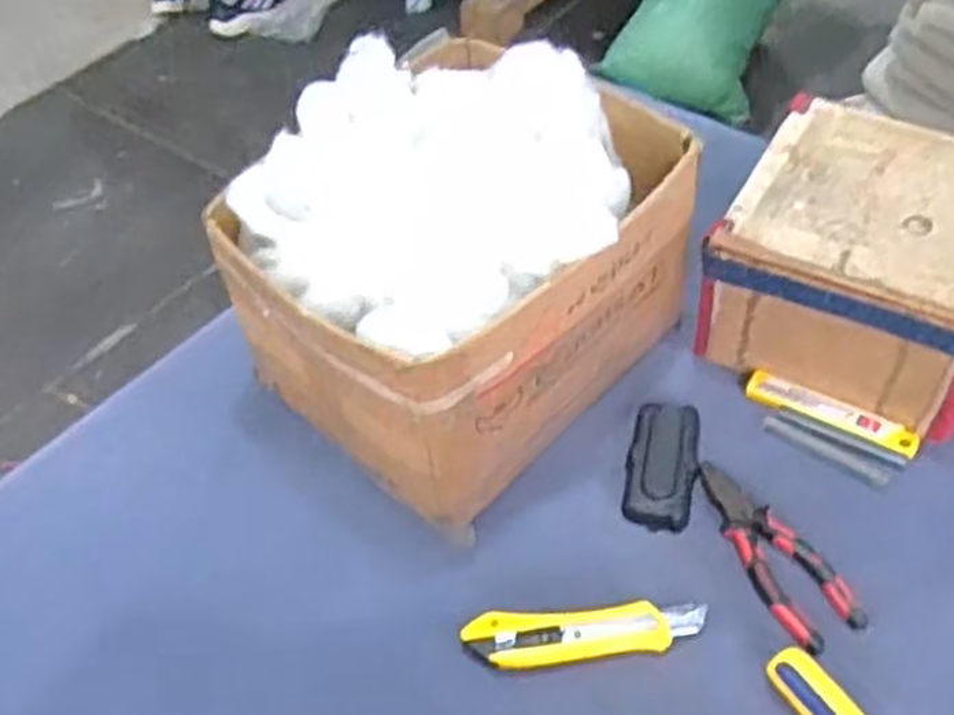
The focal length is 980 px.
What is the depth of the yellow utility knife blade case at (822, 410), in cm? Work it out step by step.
Edge pixels: (746, 381), (919, 448)
Physical size ≈ 14.7 cm
Size in the image = √((919 − 746)² + (448 − 381)²) = 186 px
Distance from the camera = focal length × physical size / size in the image = 980 × 14.7 / 186 = 77.5 cm
